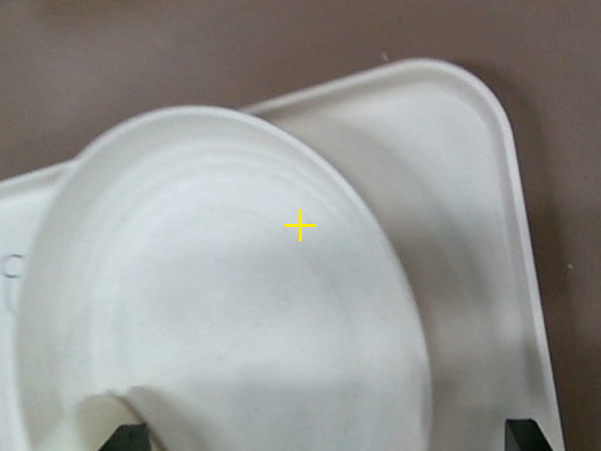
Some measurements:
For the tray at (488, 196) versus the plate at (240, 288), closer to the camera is the tray.
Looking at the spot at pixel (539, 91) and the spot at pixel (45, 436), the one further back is the spot at pixel (45, 436).
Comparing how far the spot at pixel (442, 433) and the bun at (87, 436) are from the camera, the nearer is the spot at pixel (442, 433).
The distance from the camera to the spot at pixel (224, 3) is 24.9 cm.
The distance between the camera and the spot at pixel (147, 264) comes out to 25.9 cm.
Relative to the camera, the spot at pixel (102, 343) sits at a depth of 27.0 cm.
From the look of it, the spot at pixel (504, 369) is 19.1 cm from the camera.
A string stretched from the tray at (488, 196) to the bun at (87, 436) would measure 17.7 cm.
